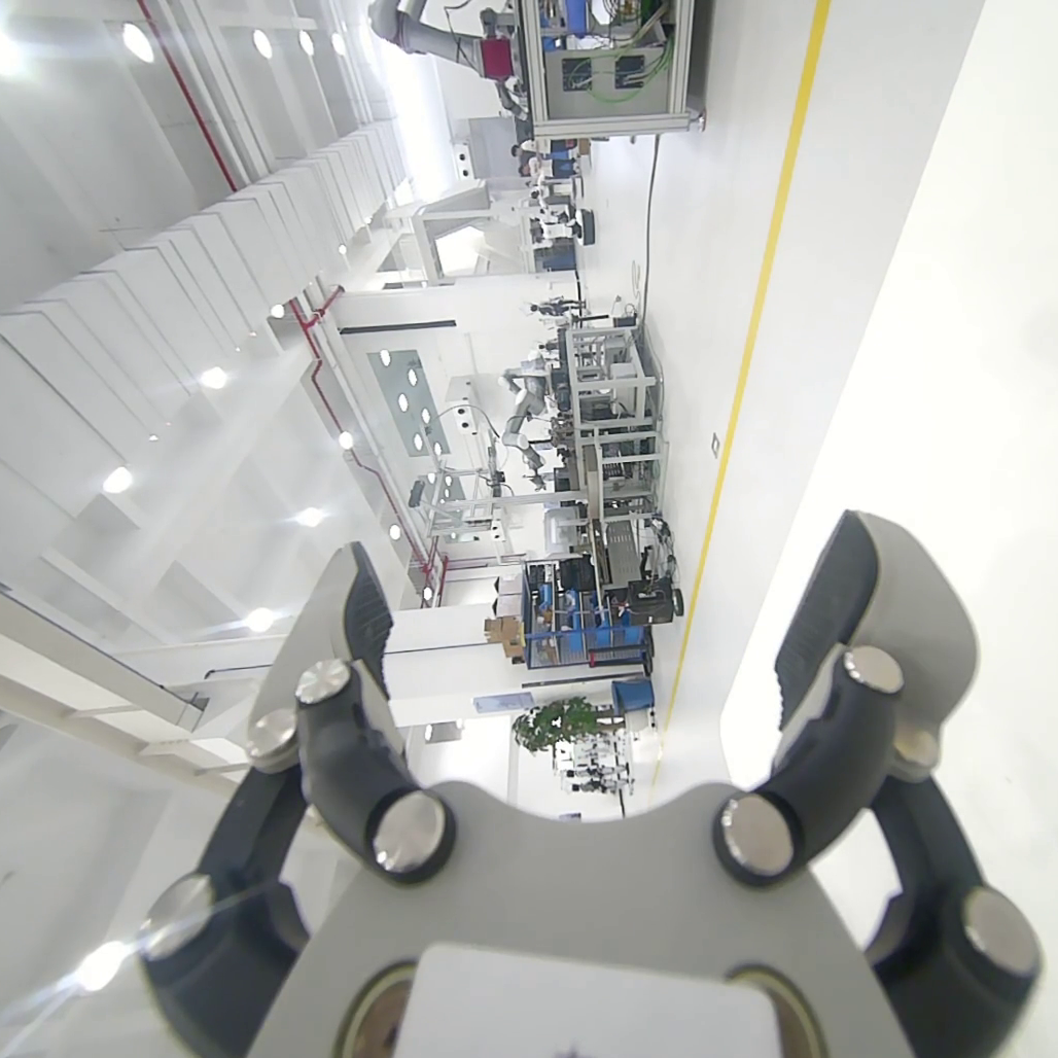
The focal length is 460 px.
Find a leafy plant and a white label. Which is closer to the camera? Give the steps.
Leafy plant: pixel (568, 718), depth: about 592.9 cm
White label: pixel (486, 1017), depth: about 4.4 cm
Depths: 4.4 < 592.9
Closer: white label
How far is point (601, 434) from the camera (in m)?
4.327
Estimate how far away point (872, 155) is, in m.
1.333
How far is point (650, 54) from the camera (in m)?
2.288
